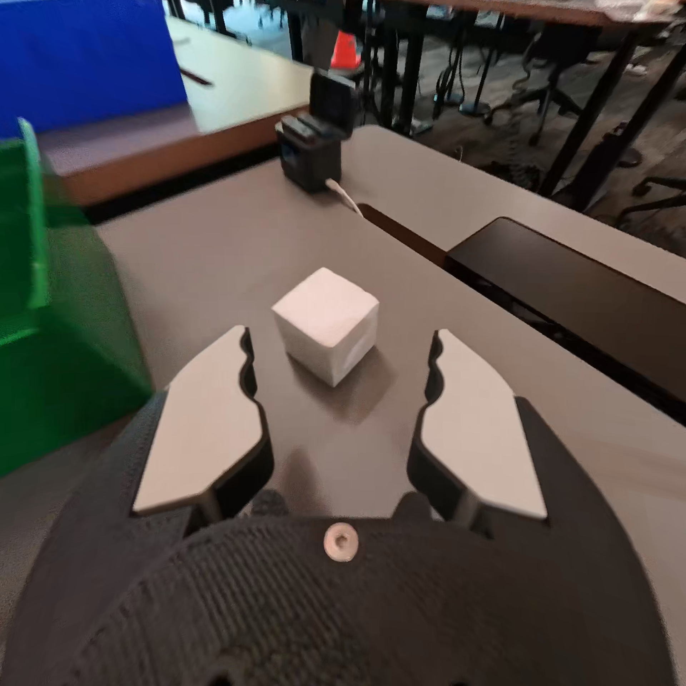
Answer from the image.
Which is closer to where the photo was taken from, the spot at pixel 384,44 or the spot at pixel 481,16?
=> It looks like the spot at pixel 481,16 is nearer.
Who's farther from the camera here, the spot at pixel 40,231 or the spot at pixel 235,224?
=> The spot at pixel 235,224 is further away.
Length of the straight line joining the spot at pixel 384,44 and the spot at pixel 84,625 (meters)?
=> Roughly 2.520 m.
Is it the case that the spot at pixel 84,625 is closer to the camera than the spot at pixel 282,33?
=> yes
Depth reading at the spot at pixel 600,529 (meters)?
=> Close to 0.057 m.
What's the 3D distance the spot at pixel 481,16 to the spot at pixel 235,224 (meters)?
=> Straight line: 1.672 m.
